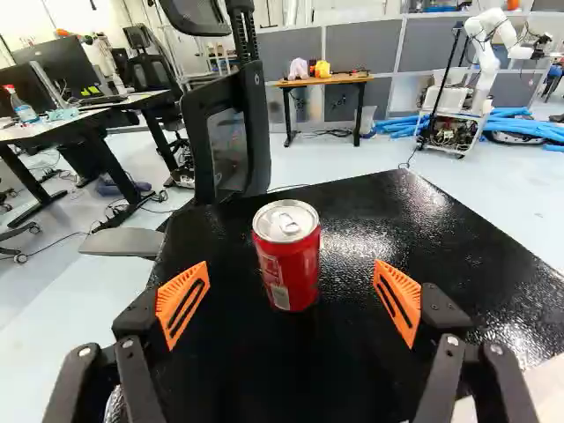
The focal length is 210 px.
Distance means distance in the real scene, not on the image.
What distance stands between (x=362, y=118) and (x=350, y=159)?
751mm

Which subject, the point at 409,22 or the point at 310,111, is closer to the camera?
the point at 409,22

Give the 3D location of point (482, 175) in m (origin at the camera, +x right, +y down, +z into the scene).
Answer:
(1.732, -0.416, 1.873)

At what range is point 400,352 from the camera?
0.613 feet

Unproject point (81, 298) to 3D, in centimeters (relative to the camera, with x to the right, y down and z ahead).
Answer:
(-119.7, 43.8, 116.6)

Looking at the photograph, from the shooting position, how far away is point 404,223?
0.309m

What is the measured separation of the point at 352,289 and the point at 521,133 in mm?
3373

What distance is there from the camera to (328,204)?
35.9 centimetres

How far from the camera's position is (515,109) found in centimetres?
243.7

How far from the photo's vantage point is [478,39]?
1.646 meters

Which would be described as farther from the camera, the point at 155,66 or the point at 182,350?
the point at 155,66

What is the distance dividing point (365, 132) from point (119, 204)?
2.851 meters

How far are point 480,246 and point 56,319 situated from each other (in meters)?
1.770

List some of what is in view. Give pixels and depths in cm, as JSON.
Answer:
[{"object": "office chair", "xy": [230, 132], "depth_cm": 49.2}, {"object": "red can", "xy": [290, 265], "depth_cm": 17.3}]

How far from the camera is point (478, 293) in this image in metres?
0.217

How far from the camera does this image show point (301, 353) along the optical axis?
193mm

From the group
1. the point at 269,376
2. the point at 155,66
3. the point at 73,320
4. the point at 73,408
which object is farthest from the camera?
the point at 155,66

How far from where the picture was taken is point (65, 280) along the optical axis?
1.274 meters
